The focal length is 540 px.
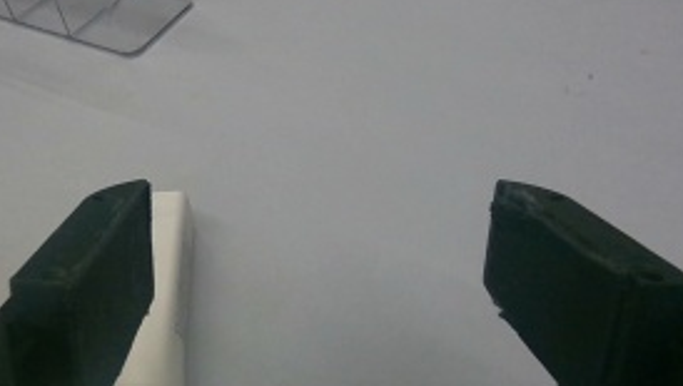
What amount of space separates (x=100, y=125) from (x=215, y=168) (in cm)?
6.1

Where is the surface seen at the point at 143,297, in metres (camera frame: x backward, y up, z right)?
(-0.088, -0.018, -0.033)

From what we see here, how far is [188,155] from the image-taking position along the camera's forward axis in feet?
0.724

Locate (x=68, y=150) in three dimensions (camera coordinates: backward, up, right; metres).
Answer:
(-0.220, 0.018, -0.117)

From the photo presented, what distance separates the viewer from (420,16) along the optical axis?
291 mm

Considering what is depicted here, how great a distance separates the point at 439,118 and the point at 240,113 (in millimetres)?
87

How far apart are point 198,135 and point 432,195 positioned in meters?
0.101

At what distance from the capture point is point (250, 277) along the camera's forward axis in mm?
186

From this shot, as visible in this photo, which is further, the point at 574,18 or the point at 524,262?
the point at 574,18

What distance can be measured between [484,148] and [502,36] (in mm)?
81

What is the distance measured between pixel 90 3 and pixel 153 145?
0.081 meters

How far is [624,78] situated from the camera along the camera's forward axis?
0.857 ft

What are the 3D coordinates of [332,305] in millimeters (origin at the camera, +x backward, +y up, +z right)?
(-181, -37, -3)

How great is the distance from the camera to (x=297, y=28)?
0.922 ft

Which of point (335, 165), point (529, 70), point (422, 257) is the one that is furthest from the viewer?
point (529, 70)

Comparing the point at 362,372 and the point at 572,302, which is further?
the point at 362,372

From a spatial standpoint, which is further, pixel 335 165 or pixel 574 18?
pixel 574 18

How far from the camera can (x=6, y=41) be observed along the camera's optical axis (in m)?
0.270

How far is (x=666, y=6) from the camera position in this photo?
0.987ft

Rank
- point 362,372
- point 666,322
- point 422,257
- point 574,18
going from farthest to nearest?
point 574,18
point 422,257
point 362,372
point 666,322

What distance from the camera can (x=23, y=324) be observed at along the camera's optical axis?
0.063 m

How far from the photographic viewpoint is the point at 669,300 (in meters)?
0.071

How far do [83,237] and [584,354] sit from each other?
0.071 m
